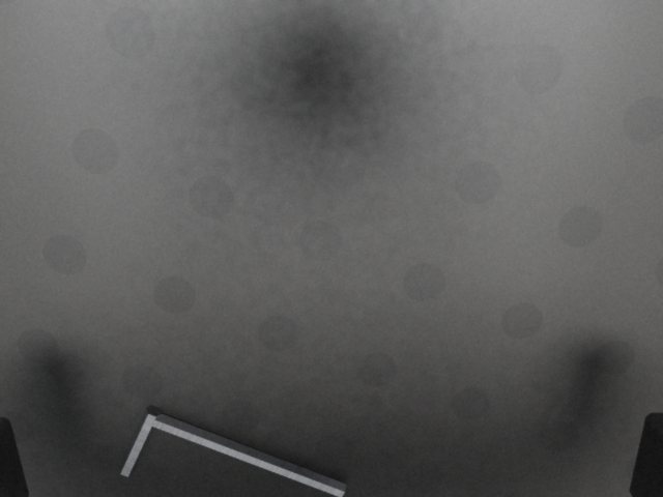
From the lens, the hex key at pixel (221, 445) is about 15.0 centimetres away.
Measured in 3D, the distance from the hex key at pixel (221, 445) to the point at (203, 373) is 1.9 centimetres.
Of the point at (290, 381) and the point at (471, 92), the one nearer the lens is the point at (471, 92).
